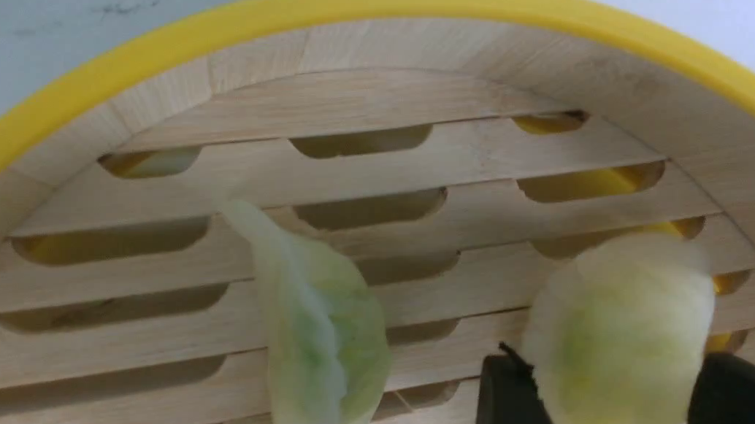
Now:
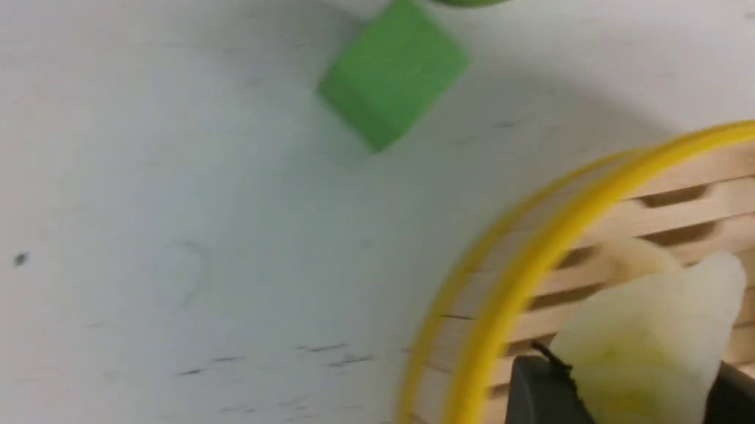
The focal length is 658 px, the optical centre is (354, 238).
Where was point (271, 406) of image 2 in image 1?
out of view
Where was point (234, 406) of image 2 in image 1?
out of view
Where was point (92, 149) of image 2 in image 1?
out of view
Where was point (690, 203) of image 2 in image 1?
[378, 158]
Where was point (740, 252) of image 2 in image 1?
[469, 247]
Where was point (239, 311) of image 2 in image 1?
out of view
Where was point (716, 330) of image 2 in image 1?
moved
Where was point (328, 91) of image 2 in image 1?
out of view
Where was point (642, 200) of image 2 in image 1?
[289, 146]
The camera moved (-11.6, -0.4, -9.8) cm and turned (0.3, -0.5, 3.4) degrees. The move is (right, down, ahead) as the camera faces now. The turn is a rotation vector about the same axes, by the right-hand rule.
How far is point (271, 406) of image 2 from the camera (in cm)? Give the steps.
Same point in image 1: out of view, so can't triangulate
Depth ≈ 24.0 cm
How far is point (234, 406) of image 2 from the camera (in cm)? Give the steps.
Same point in image 1: out of view, so can't triangulate
Depth ≈ 23.7 cm
